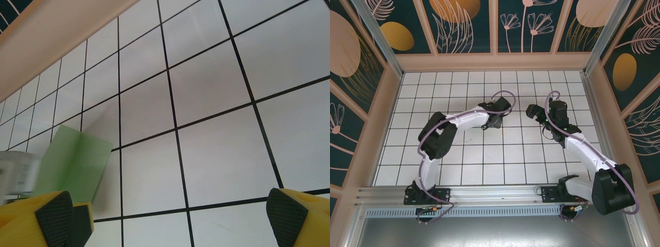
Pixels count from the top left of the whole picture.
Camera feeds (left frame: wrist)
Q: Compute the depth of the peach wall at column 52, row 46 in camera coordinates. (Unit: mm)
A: 529
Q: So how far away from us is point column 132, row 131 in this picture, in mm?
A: 312
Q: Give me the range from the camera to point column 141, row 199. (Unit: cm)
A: 26.8
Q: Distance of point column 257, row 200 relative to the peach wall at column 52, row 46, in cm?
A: 58.1
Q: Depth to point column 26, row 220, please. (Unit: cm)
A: 6.6
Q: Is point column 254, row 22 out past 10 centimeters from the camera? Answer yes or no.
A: Yes.
